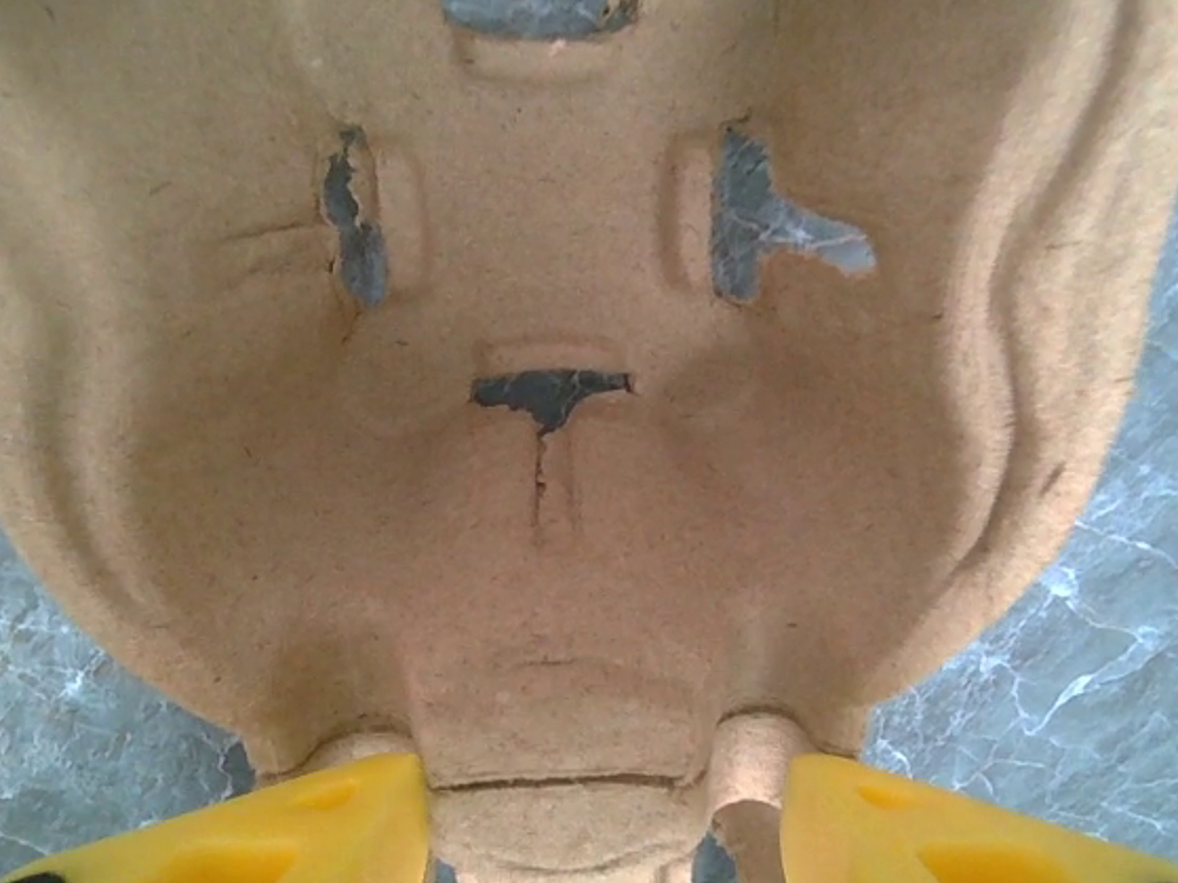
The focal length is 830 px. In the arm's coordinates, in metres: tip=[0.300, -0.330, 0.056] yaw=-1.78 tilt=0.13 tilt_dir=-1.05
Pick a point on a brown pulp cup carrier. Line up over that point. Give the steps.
Brown pulp cup carrier: pixel (572, 523)
Going straight down, the gripper lands at: (603, 791)
Error right in the image: about -0.002 m
Error up in the image: about 0.029 m
Image right, in the arm's axes = (cos(yaw), sin(yaw)) = (cos(-1.78), sin(-1.78)) = (-0.208, -0.978)
Image up, in the arm's axes = (-sin(yaw), cos(yaw)) = (0.978, -0.208)
Move = error right * image right + error up * image up = -0.002 * (-0.208, -0.978) + 0.029 * (0.978, -0.208) = (0.029, -0.004) m
Goal = tip + move = (0.300, -0.330) + (0.029, -0.004) = (0.329, -0.334) m
Distance to move = sqrt(0.029^2 + (-0.004)^2) = 0.029 m
Lined up already (within 0.02 m)? 0.029 >= 0.02, so no
